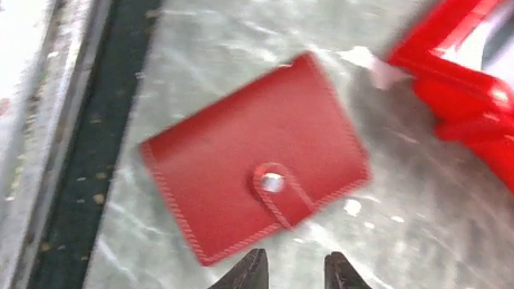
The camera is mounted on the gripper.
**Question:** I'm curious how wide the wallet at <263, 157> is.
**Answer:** Maybe 104mm.

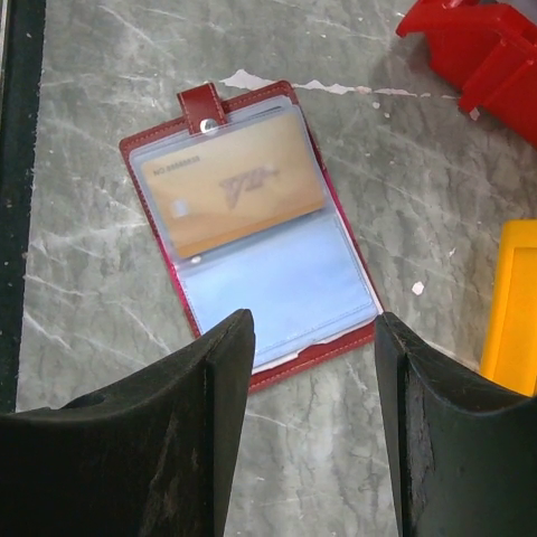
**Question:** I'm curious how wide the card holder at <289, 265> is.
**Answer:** Maybe 101mm.

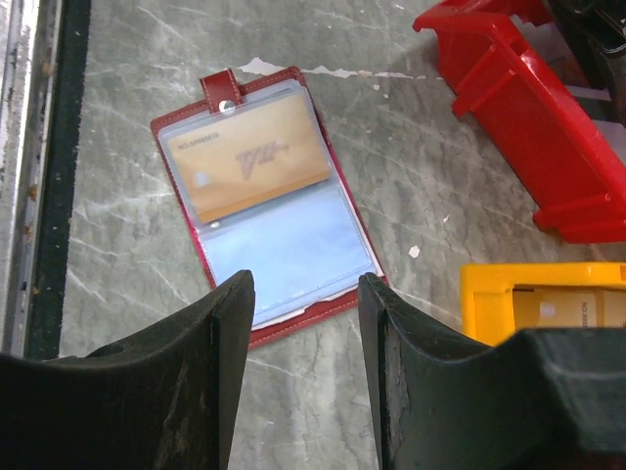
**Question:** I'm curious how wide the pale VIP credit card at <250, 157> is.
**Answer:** Maybe 55mm.

